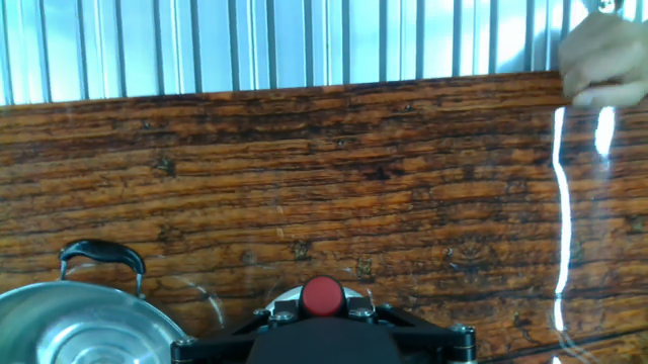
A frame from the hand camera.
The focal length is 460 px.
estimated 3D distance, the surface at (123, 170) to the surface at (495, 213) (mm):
410
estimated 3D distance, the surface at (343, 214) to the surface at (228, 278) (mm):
147
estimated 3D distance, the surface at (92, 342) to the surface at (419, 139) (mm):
419
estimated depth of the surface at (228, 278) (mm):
511
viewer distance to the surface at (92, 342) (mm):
499
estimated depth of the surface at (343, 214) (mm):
507
